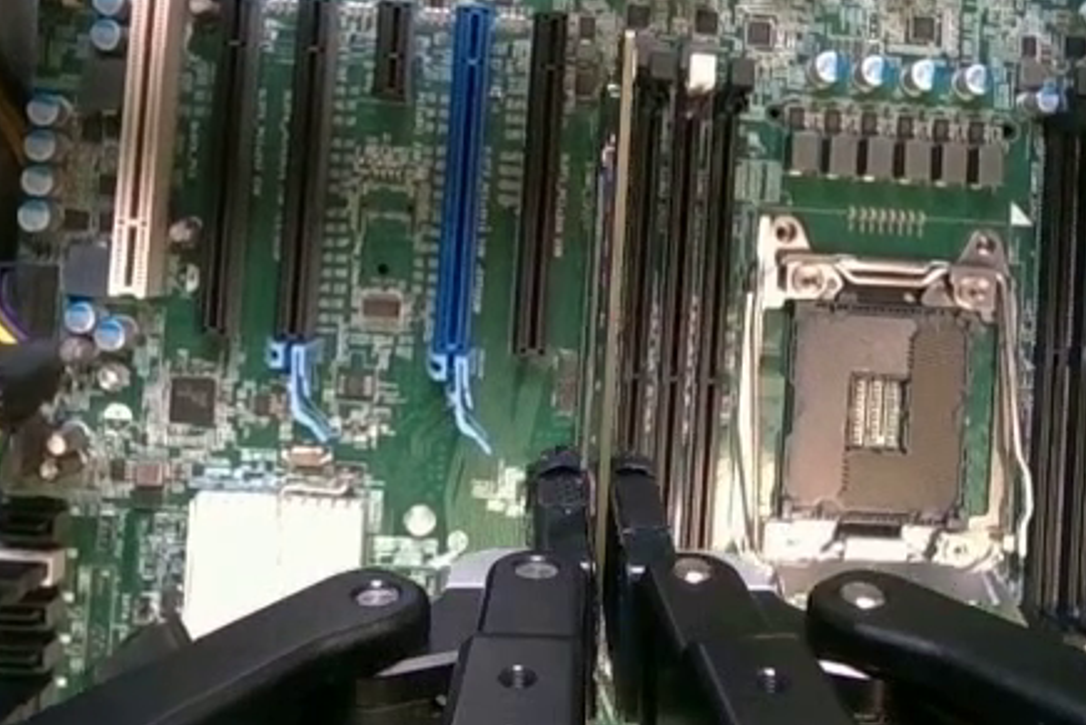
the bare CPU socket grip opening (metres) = 0.047
